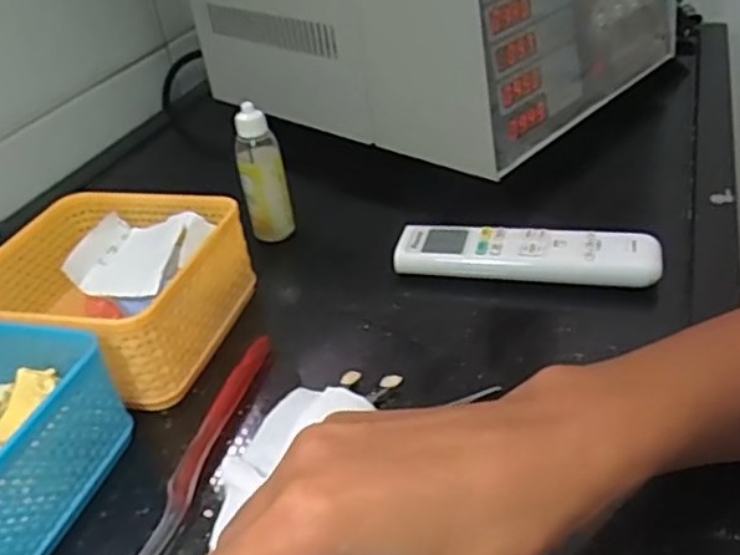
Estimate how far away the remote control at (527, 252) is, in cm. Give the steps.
Opposite edges: (393, 251), (663, 261)
Actual size across the line of sight ≈ 18.9 cm
Size in pixels = √((663 - 393)² + (261 - 251)²) = 270 px
Focal length ≈ 730 px
Distance = focal length · actual size / size in pixels = 730 · 18.9 / 270 = 51.1 cm
